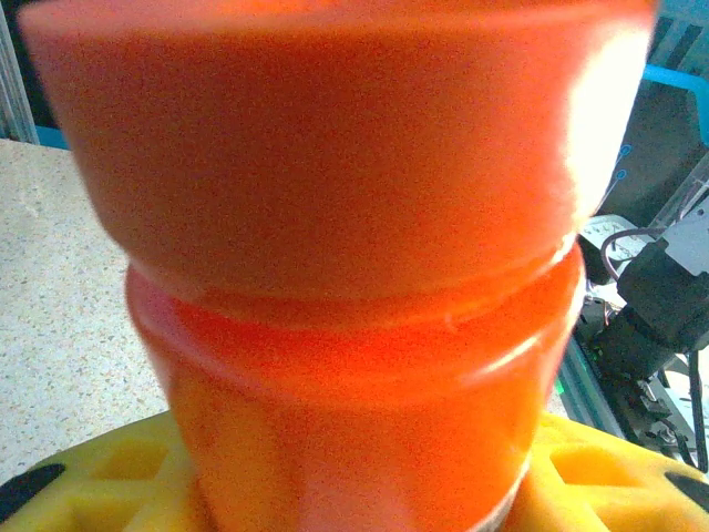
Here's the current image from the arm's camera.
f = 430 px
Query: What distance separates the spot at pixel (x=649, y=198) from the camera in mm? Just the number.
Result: 708
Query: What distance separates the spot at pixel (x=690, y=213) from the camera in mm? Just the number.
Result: 365
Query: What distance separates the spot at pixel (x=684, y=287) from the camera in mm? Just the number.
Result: 368
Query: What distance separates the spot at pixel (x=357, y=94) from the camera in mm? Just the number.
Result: 36
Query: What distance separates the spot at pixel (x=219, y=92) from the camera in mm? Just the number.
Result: 37
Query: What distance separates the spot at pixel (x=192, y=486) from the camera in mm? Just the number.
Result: 61
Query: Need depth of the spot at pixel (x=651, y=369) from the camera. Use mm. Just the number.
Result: 434
